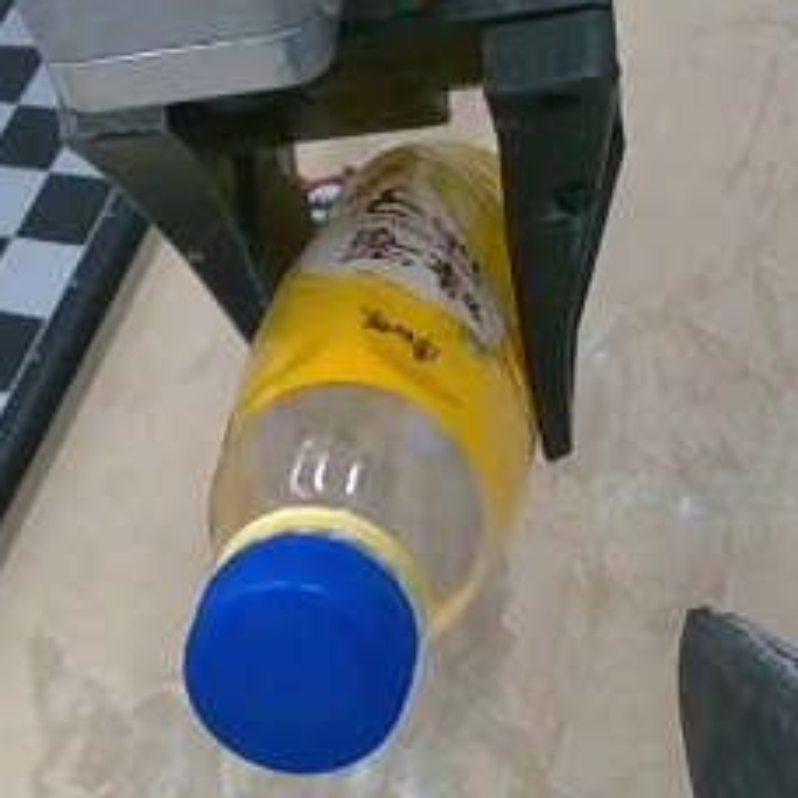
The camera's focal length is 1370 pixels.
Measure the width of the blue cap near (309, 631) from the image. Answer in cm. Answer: 2.9 centimetres
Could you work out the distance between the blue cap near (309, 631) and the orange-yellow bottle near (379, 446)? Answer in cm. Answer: 4.1 centimetres
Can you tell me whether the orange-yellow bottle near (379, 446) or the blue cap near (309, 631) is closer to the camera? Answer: the blue cap
